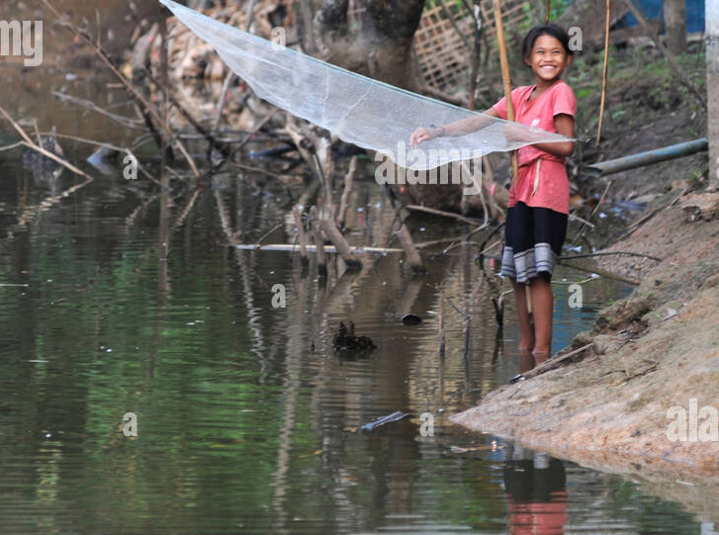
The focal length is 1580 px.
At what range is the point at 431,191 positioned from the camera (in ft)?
34.1

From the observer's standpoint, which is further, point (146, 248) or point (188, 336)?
point (146, 248)

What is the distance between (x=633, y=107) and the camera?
38.8 feet

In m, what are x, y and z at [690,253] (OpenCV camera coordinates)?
(1.79, -0.07, 8.46)

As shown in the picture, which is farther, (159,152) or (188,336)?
(159,152)

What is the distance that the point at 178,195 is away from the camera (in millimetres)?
11675

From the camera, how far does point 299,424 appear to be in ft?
19.7

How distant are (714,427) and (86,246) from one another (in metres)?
5.10

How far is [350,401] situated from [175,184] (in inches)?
239

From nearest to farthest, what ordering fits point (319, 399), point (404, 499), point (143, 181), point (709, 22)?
point (404, 499) → point (319, 399) → point (709, 22) → point (143, 181)

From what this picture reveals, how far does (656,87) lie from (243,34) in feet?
17.8

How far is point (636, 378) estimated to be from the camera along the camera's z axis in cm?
598

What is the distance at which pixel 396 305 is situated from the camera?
8.18 metres

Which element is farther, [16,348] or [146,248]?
[146,248]

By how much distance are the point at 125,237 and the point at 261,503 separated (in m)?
5.08

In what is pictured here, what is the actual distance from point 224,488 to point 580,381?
1.62 m

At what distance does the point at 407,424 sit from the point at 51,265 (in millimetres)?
3658

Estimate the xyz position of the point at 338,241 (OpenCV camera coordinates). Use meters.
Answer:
(-0.11, -0.14, 8.69)

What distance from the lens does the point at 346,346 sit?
715cm

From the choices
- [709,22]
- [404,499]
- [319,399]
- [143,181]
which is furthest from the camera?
[143,181]

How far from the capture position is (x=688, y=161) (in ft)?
34.9

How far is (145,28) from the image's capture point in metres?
19.5

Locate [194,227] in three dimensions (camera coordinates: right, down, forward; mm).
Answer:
(-1078, -259, 10374)
